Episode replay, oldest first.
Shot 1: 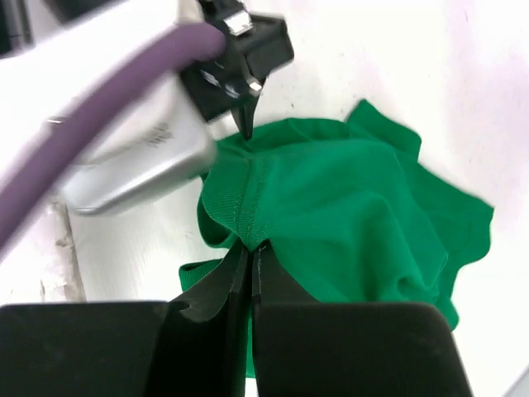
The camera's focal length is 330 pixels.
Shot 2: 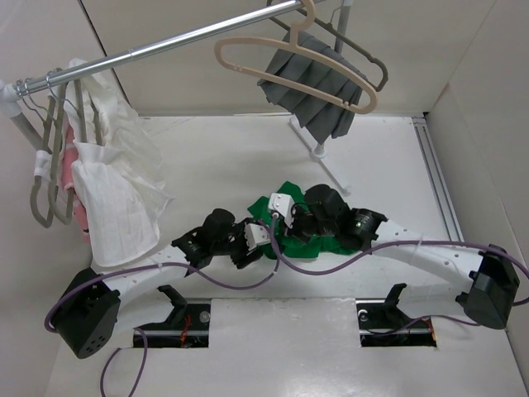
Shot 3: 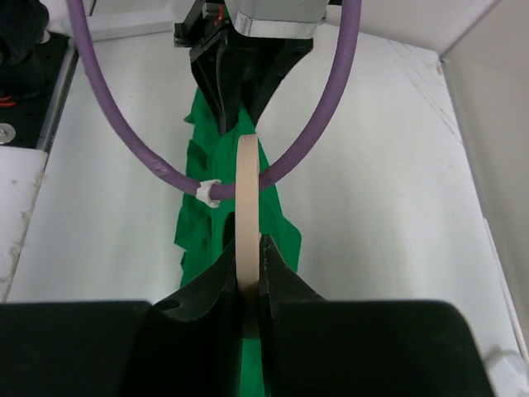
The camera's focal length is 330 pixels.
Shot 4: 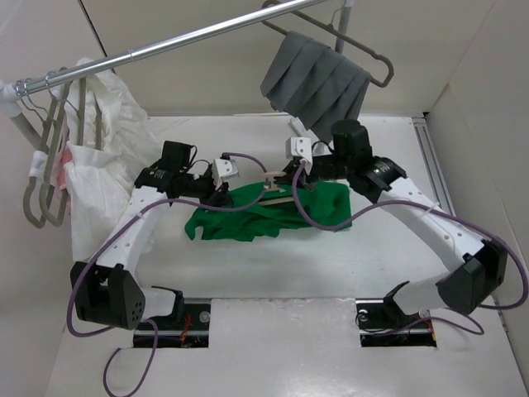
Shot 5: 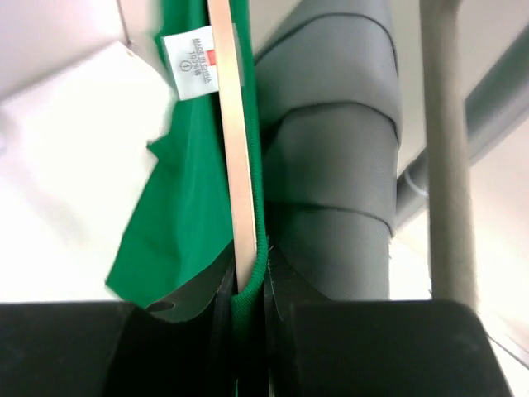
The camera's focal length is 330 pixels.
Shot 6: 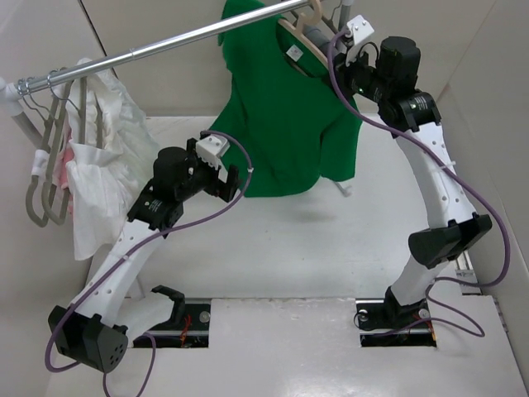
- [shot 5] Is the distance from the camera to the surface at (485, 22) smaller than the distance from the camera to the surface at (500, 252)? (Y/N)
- Y.
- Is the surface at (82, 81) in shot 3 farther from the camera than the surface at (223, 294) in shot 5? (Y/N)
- Y.
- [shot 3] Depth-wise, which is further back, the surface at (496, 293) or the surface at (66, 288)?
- The surface at (496, 293).
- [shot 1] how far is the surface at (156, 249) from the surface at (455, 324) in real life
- 28.7 cm.
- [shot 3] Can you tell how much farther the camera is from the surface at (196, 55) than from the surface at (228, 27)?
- 5.9 cm.
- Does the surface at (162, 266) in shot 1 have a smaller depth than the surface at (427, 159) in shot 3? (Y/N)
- Y.
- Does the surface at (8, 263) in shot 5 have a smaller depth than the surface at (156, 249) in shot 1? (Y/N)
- N.
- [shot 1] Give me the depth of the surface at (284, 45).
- 13.9 cm.
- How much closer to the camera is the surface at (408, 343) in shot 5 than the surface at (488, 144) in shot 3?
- 58.3 cm.
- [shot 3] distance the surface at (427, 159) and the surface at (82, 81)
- 58.4 cm.
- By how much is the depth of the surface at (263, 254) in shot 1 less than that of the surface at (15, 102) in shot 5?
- 55.8 cm.
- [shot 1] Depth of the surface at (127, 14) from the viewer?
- 8.1 cm.
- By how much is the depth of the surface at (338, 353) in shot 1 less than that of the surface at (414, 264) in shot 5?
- 58.5 cm.
